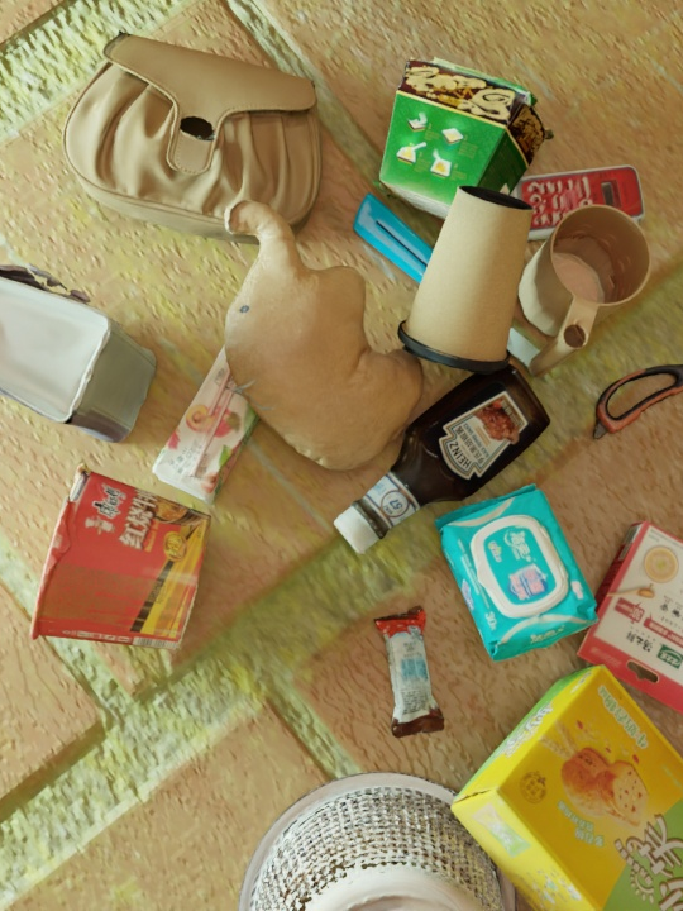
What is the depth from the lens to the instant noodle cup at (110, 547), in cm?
89.0
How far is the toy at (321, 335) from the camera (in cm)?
91.3
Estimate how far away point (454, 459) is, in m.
0.934
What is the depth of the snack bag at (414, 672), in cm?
95.1
